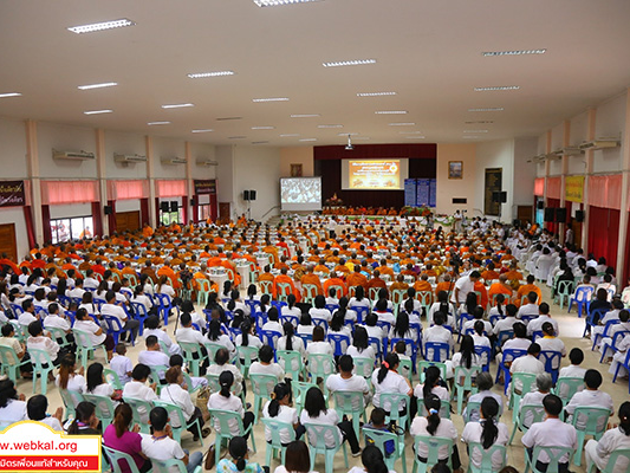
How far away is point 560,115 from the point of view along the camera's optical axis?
1633 centimetres

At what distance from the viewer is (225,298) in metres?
11.3

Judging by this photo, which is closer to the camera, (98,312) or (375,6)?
(375,6)

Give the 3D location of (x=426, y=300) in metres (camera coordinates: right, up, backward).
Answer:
(2.33, -1.35, -9.94)

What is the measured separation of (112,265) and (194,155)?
1585 centimetres

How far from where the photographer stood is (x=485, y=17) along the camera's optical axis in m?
6.15

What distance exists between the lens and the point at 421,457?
14.4 ft

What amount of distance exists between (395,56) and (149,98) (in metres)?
6.90

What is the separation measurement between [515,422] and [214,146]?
26.8 meters

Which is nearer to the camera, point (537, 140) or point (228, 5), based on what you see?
point (228, 5)

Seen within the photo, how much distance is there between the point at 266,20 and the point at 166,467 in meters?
5.30

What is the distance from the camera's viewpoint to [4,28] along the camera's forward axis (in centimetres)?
627

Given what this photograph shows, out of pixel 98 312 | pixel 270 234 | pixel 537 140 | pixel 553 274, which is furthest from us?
pixel 537 140

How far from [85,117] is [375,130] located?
11.9 meters

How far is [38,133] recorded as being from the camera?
16462 mm

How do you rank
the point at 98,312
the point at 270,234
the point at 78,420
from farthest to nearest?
the point at 270,234, the point at 98,312, the point at 78,420

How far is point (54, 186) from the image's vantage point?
17.2m

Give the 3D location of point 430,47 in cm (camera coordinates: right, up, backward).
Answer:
(187, 304, -764)

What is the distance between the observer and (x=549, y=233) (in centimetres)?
1952

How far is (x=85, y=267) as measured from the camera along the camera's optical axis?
38.5ft

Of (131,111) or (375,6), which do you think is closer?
(375,6)

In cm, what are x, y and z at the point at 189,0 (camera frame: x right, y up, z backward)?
(-144, 271, -542)

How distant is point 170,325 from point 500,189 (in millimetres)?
23070
